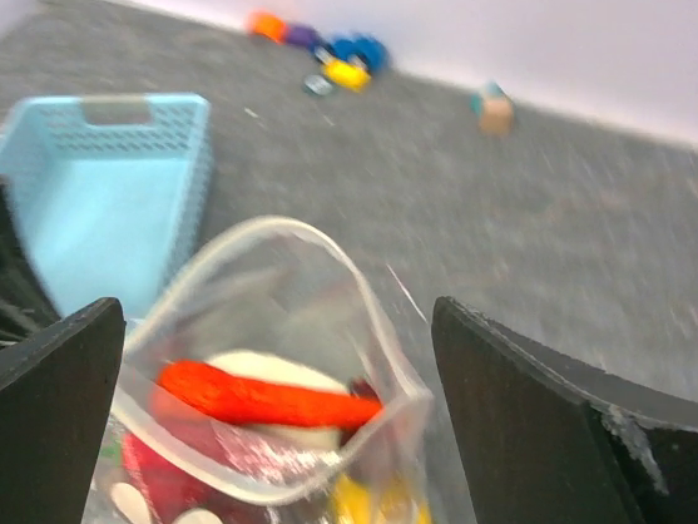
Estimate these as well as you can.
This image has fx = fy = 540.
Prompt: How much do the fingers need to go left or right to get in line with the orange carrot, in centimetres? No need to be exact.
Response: 2 to the left

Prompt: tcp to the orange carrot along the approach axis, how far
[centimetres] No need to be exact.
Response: 5

